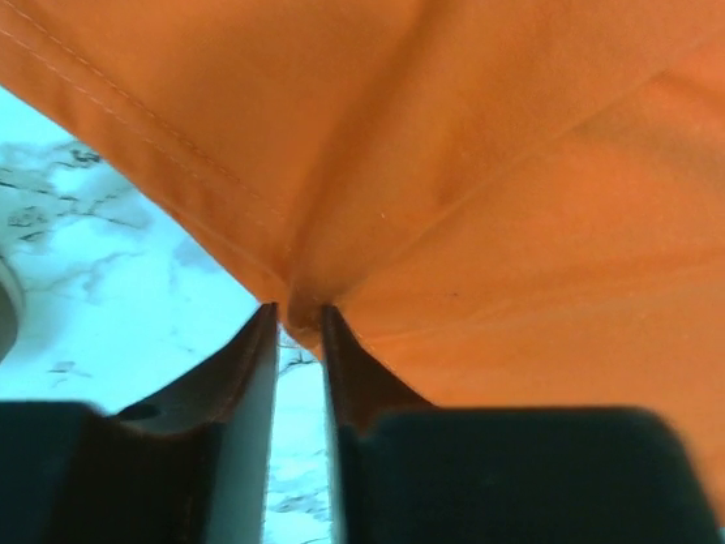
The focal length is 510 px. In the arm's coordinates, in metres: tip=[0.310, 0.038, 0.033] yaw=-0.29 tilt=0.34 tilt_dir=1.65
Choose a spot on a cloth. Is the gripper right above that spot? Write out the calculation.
Cloth: at (462, 140)
Going straight down, the gripper lands at: (304, 299)
Gap right in the image ≈ 0.040 m
Gap up in the image ≈ 0.050 m
Image right, in the arm's axes = (cos(yaw), sin(yaw)) = (cos(-0.29), sin(-0.29)) = (0.958, -0.286)
Image up, in the arm's axes = (-sin(yaw), cos(yaw)) = (0.286, 0.958)
Move = gap right × image right + gap up × image up = 0.040 × (0.958, -0.286) + 0.050 × (0.286, 0.958) = (0.053, 0.036) m
Target = tip + move = (0.310, 0.038) + (0.053, 0.036) = (0.363, 0.074) m
Length of the move = √(0.053² + 0.036²) = 0.064 m
Lined up (within 0.02 m)? 0.064 ≥ 0.02, so no
